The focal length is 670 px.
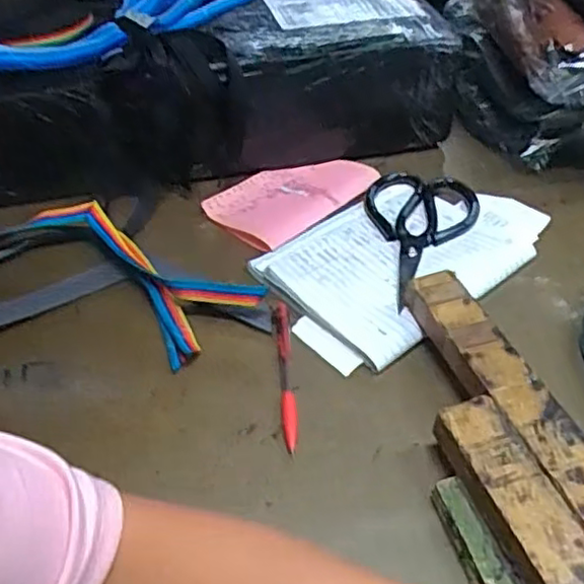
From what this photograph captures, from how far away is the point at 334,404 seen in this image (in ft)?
1.57

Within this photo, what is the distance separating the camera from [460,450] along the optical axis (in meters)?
0.41

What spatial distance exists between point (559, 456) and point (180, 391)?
0.821 ft

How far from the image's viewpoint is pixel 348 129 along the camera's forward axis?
70.2 centimetres

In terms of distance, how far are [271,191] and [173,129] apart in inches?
4.47

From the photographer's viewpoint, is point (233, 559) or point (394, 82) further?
point (394, 82)

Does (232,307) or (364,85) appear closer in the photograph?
(232,307)

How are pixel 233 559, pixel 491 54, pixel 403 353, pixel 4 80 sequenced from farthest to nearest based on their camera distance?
pixel 491 54, pixel 4 80, pixel 403 353, pixel 233 559

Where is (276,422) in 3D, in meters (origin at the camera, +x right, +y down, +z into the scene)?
(-0.011, 0.090, 0.466)

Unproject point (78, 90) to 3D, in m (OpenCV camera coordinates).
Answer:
(-0.195, -0.184, 0.600)

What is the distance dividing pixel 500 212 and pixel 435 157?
0.400 ft

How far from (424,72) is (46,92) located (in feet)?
1.19

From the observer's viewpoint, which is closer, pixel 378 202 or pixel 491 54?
pixel 378 202

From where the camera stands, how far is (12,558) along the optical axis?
0.838 feet

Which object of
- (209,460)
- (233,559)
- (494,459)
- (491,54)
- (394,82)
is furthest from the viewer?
(491,54)

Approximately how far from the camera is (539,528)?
1.220ft

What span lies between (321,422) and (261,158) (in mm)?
318

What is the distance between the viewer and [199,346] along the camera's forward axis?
526 millimetres

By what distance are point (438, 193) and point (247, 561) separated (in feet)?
1.45

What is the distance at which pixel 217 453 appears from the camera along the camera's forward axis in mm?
451

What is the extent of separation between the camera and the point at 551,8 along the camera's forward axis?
64.0cm

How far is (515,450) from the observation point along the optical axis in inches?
15.96

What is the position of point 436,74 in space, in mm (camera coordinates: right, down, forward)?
(143, -217, 670)
